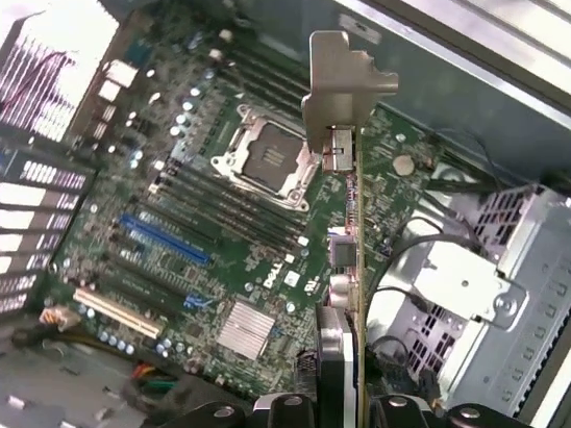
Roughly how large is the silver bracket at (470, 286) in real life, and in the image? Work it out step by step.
True size ≈ 8.3 cm
Edges: (427, 264), (519, 312)
Size in pixels = √((519 − 427)² + (312 − 264)²) = 104 px
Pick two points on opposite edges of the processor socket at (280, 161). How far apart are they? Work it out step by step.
True size ≈ 8.4 cm
Edges: (231, 138), (312, 176)
Size in pixels = √((312 − 231)² + (176 − 138)²) = 89 px
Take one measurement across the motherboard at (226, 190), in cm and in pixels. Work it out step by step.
True size ≈ 30.4 cm
Edges: (162, 356), (280, 55)
Size in pixels = √((280 − 162)² + (356 − 55)²) = 323 px
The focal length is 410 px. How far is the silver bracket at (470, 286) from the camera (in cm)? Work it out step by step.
Depth = focal length × true size ÷ size in pixels = 410 × 8.3 ÷ 104 = 32.7 cm
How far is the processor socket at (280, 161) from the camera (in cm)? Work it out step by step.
Depth = focal length × true size ÷ size in pixels = 410 × 8.4 ÷ 89 = 38.7 cm
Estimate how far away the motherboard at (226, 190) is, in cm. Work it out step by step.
Depth = focal length × true size ÷ size in pixels = 410 × 30.4 ÷ 323 = 38.6 cm
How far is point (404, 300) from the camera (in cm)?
41.1
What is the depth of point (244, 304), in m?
0.385
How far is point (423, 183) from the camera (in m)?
0.396
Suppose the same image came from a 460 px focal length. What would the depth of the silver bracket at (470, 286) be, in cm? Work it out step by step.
Depth = focal length × true size ÷ size in pixels = 460 × 8.3 ÷ 104 = 36.7 cm
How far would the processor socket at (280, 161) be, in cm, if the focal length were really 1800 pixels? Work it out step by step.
Depth = focal length × true size ÷ size in pixels = 1800 × 8.4 ÷ 89 = 169.9 cm
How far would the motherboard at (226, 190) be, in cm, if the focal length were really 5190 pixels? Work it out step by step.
Depth = focal length × true size ÷ size in pixels = 5190 × 30.4 ÷ 323 = 488.5 cm
